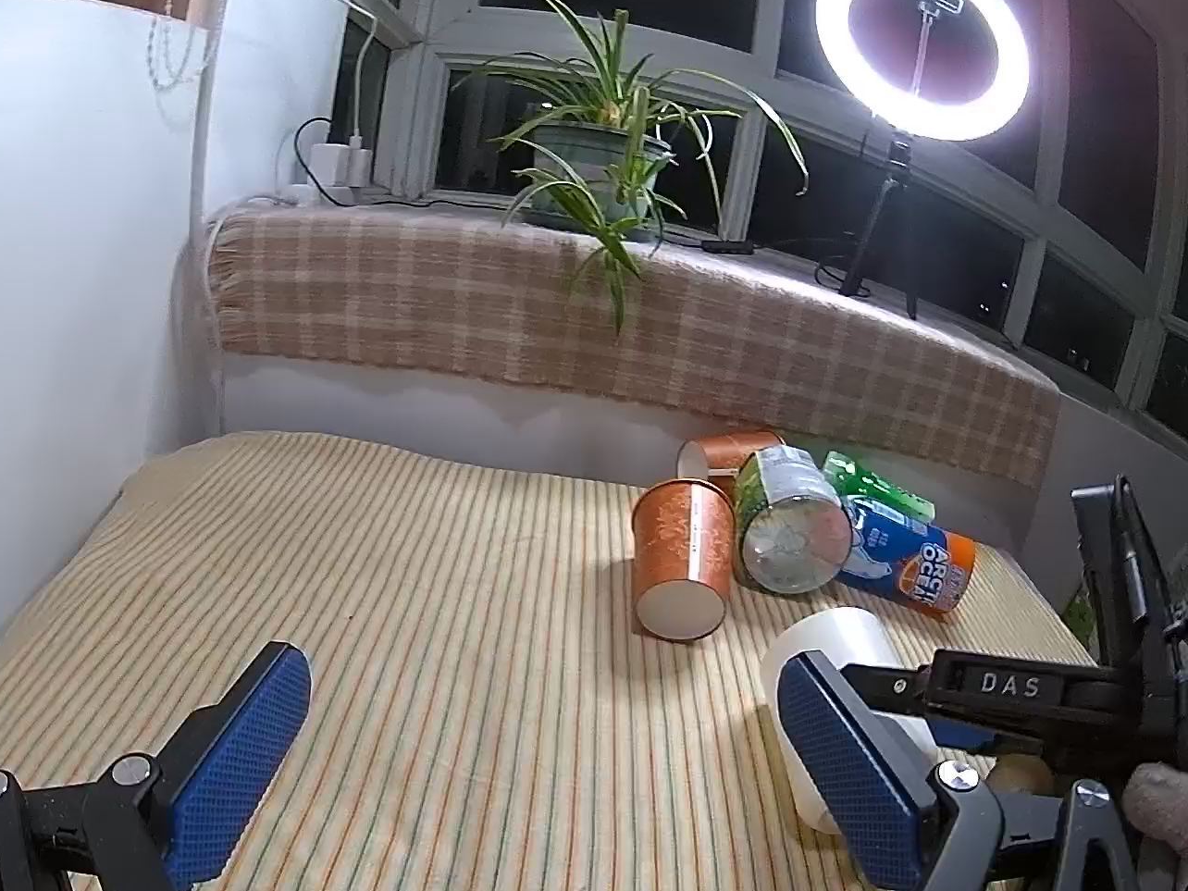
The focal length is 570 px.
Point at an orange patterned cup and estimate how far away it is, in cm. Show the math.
Location: (683, 521)
Edge pixels: (634, 560), (731, 560)
Size in the image = 731 - 634 = 97 px
True size ≈ 5.6 cm
Depth = focal length * true size / size in the image = 570 * 5.6 / 97 = 32.9 cm
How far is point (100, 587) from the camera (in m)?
0.262
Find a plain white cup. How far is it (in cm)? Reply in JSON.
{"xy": [847, 634], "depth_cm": 23.5}
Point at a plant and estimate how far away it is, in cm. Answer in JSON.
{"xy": [600, 91], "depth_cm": 47.9}
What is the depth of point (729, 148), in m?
1.018
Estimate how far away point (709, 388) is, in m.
0.476
